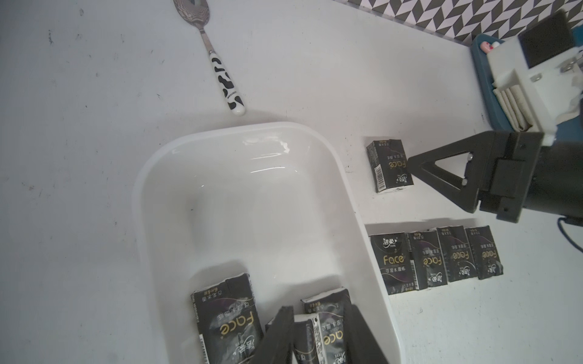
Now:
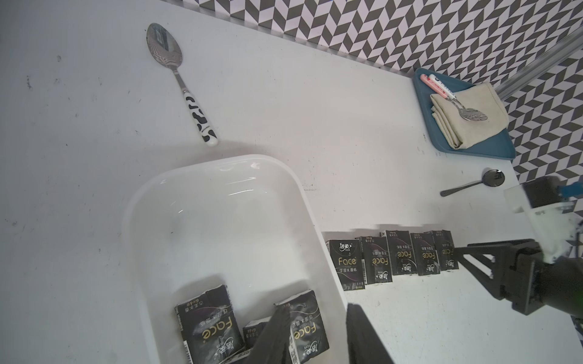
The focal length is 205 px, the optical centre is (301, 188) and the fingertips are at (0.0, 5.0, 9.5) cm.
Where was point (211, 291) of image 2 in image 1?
[231, 280]
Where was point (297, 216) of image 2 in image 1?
[333, 200]
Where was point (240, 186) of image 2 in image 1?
[270, 162]
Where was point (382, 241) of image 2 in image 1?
[432, 237]
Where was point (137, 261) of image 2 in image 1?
[147, 241]
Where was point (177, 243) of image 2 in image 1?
[196, 222]
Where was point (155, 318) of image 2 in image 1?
[170, 305]
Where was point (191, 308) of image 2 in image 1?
[208, 297]
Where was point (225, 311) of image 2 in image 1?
[246, 305]
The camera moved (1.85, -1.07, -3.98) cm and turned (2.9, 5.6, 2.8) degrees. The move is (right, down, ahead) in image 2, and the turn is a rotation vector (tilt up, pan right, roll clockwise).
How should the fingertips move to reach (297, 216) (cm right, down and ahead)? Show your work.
Match in image 1: (333, 200)
Lens distortion: small
Without the rotation = (333, 200) rotated by (-2.9, -5.6, -2.8) degrees = (314, 209)
Shift in x = 314 - 297 = 17 px
Pixels from centre = 314 - 301 = 13 px
Depth = (focal length * move right - pixels from centre * move ahead) / shift = (205 * 1.85 - 13 * (-3.98)) / 17 = (379.25 - (-51.74)) / 17 = 430.99 / 17 = 25.4 cm
Right of the camera: about -0.5 cm
Down from the camera: about 3.2 cm
From the fingertips = (right, down, depth) - fingertips = (-0.5, 3.2, 25.4) - (0.0, 5.0, 9.5) = (-0.5, -1.8, 15.9) cm
If I closed now, would that point be between the fingertips? no
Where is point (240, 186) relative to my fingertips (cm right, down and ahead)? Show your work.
Match in image 1: (270, 162)
Lens distortion: small, but non-square pixels can throw off triangulation
Depth by eye: about 27.1 cm
Right of the camera = (x - centre x) * depth / focal length = (240 - 301) * 27.1 / 205 = -8.1 cm
Down from the camera = (y - centre y) * depth / focal length = (186 - 188) * 27.1 / 205 = -0.3 cm
From the fingertips = (right, down, depth) - fingertips = (-8.1, -0.3, 27.1) - (0.0, 5.0, 9.5) = (-8.1, -5.3, 17.6) cm
If I closed now, would that point be between the fingertips? no
